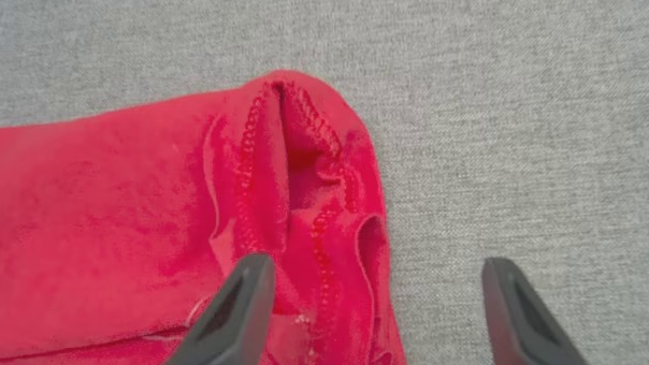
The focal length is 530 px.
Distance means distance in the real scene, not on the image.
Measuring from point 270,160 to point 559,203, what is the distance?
8.3 centimetres

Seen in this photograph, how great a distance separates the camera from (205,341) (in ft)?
0.269

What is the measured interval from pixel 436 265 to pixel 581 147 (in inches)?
2.16

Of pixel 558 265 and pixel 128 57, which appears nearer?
pixel 558 265

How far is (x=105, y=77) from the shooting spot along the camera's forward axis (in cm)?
20.0

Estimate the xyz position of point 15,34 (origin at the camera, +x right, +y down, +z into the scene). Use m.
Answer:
(-0.123, -0.059, 0.220)

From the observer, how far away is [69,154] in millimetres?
167

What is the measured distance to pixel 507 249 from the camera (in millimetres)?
147

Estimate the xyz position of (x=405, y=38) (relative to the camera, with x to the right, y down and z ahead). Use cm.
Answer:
(2.7, -4.7, 17.6)

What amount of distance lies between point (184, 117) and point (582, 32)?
125 millimetres

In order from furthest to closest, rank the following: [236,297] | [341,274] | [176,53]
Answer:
[176,53] > [341,274] > [236,297]

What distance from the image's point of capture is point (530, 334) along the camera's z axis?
0.080m

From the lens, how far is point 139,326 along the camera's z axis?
15.2 centimetres

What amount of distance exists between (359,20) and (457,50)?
0.116ft

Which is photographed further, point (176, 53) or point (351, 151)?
point (176, 53)

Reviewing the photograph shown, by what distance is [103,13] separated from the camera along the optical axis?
0.695ft

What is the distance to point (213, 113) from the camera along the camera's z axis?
0.156 metres

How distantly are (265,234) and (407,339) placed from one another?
5.0 cm

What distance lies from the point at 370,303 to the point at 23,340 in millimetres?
108

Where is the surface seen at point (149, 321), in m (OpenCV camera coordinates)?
(-0.050, 0.040, 0.152)

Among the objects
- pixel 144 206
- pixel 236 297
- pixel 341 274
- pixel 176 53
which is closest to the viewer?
pixel 236 297

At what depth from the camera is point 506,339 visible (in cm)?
8.3
